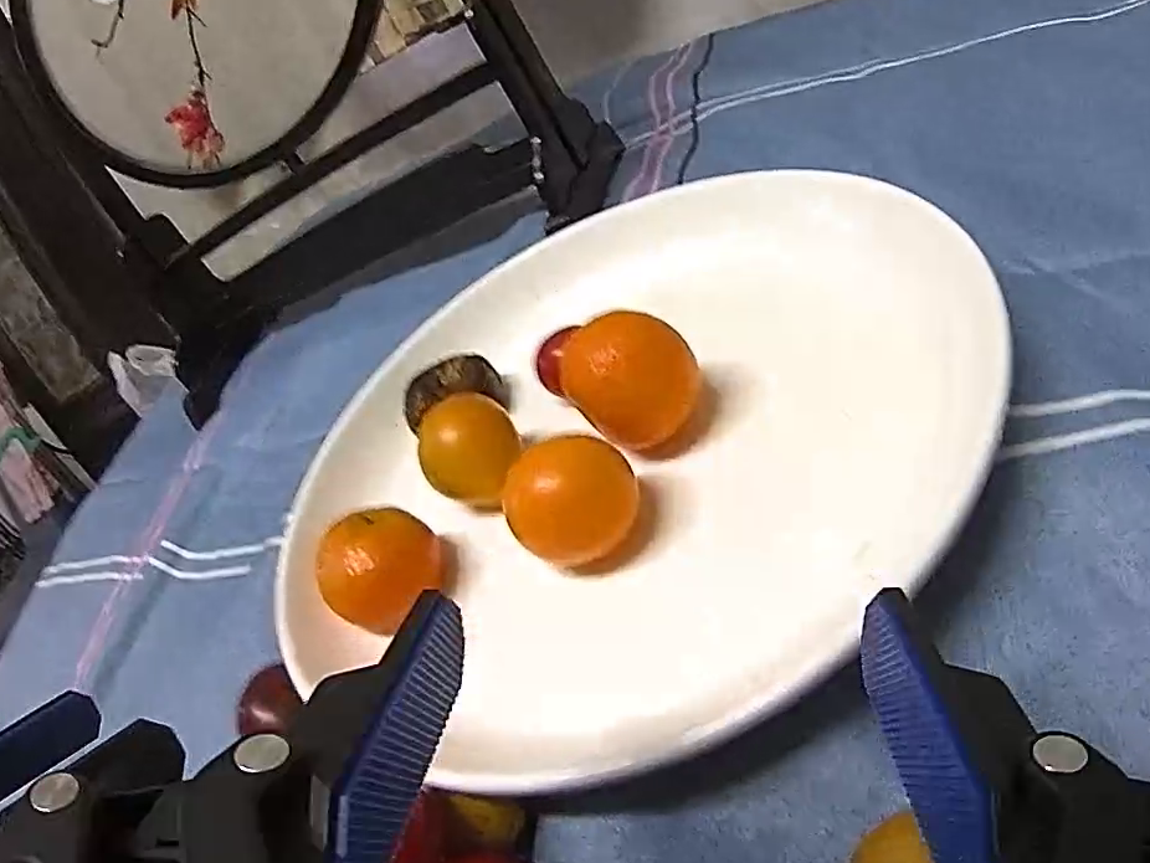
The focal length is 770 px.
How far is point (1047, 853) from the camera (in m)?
0.060
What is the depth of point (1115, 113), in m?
0.279
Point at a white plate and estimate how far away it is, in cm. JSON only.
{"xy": [843, 320], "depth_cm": 25.2}
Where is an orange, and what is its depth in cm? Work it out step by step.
Location: (568, 494)
Endpoints: (511, 529), (631, 469)
Span in pixels = √((631 − 511)² + (529 − 469)²) = 134 px
Actual span ≈ 3.9 cm
Depth = focal length × actual span / span in pixels = 770 × 3.9 / 134 = 22.4 cm
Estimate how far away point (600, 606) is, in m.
0.213
